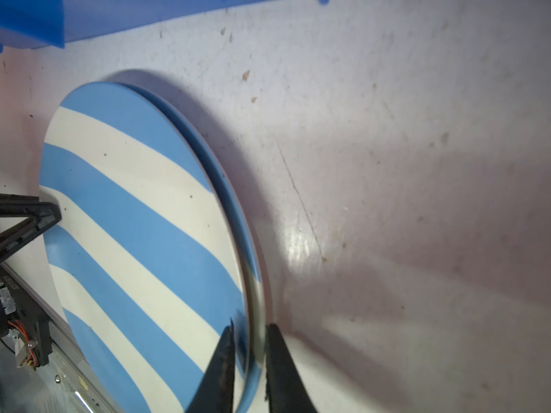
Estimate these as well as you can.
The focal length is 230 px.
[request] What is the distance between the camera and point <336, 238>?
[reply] 8.8 cm or so.
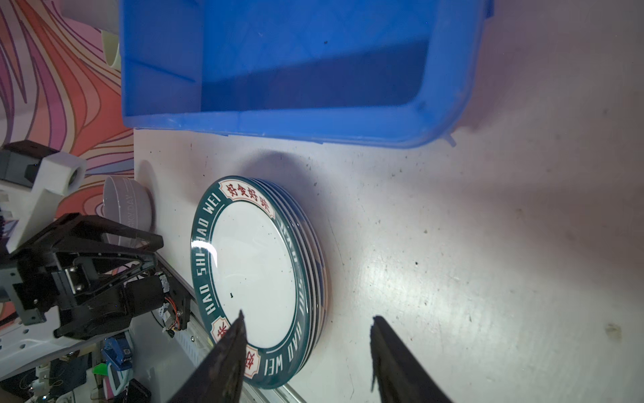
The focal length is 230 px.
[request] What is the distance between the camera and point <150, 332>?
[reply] 56.9 cm or so.
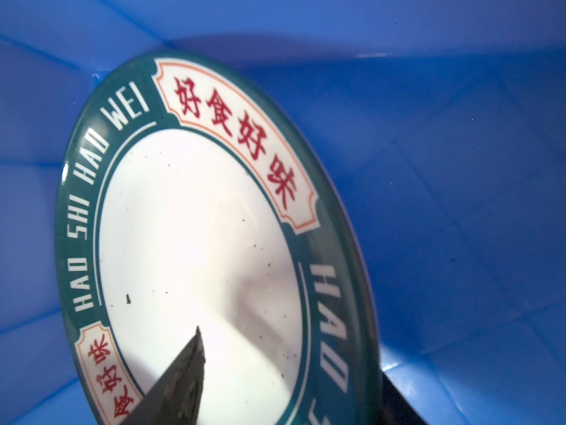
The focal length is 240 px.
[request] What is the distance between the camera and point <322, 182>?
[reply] 6.4 cm or so.
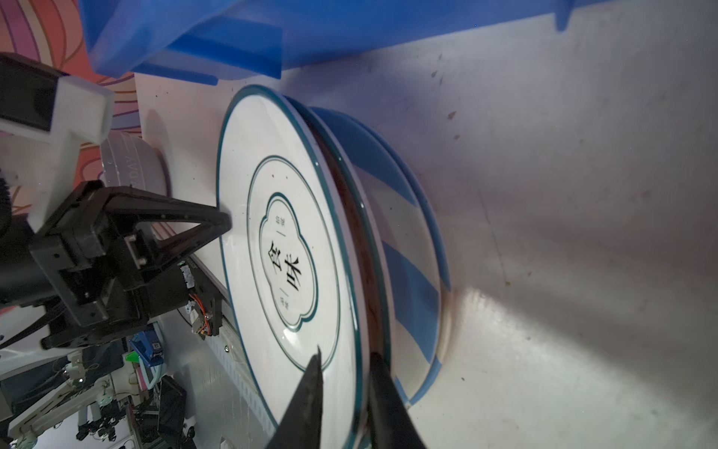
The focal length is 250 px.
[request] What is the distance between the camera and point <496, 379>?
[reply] 12.0 cm or so.
